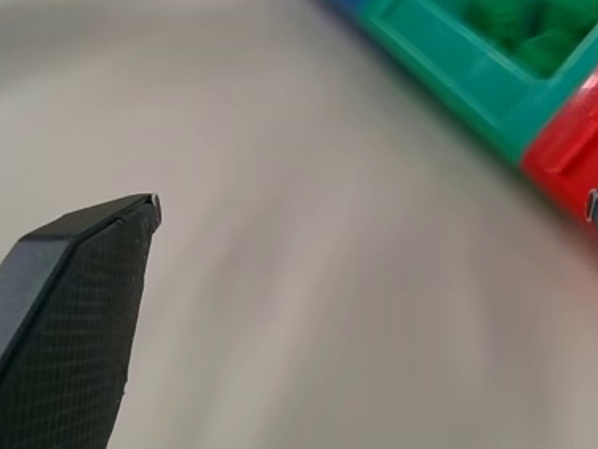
Please report the distance between the lens and the spot at (88,267).
Roughly 3.1in.

How far back from the lens is the green bin at (486,83)?
Roughly 9.5in.

Depth of the spot at (443,189) from the viewer?
Roughly 10.1in.

How far is the spot at (107,310) from where the picture was taken?
Roughly 3.3in.

Can you tell me whether the spot at (526,203) or the spot at (48,301) is closer to the camera?
The spot at (48,301).

What's the camera's distance to the spot at (358,202)?
Roughly 9.9in.

